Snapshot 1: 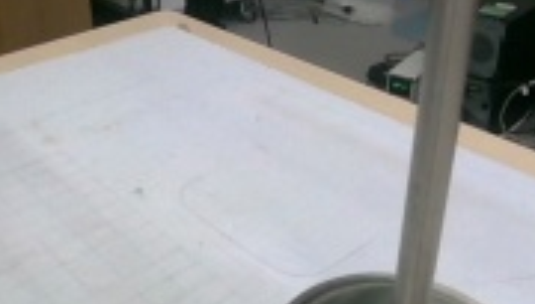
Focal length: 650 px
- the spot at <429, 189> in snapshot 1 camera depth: 12 inches
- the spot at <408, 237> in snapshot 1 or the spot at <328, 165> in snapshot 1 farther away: the spot at <328, 165> in snapshot 1
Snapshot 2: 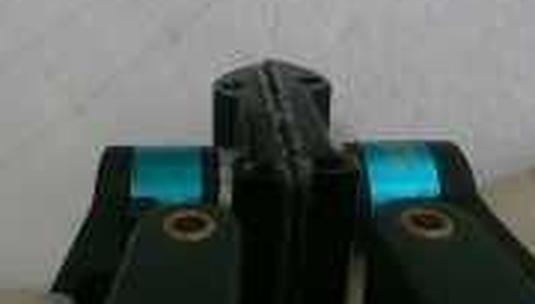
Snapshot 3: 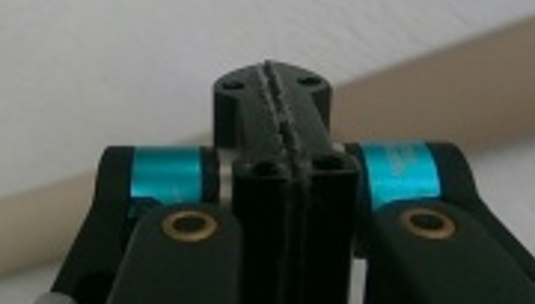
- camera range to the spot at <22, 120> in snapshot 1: 24 inches
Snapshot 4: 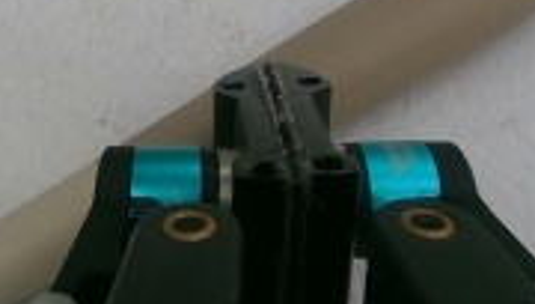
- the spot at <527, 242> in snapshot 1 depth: 18 inches
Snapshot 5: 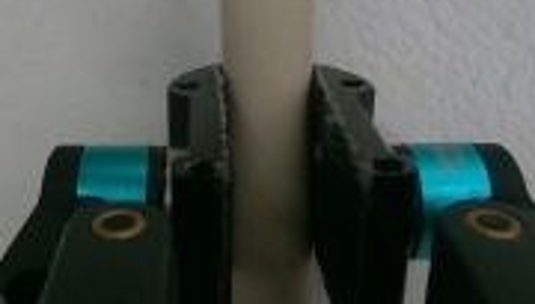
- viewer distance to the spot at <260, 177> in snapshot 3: 3 inches
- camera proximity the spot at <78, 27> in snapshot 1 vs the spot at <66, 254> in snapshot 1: the spot at <66, 254> in snapshot 1
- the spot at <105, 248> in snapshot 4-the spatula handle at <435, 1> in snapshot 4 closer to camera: the spot at <105, 248> in snapshot 4
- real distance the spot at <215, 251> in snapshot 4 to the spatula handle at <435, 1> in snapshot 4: 3 inches
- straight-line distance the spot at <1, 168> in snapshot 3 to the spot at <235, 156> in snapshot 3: 3 inches
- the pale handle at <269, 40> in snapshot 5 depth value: 3 inches
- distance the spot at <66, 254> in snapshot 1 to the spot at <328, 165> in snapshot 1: 9 inches
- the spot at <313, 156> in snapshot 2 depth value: 3 inches
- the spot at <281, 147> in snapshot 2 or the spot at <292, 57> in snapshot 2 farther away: the spot at <292, 57> in snapshot 2
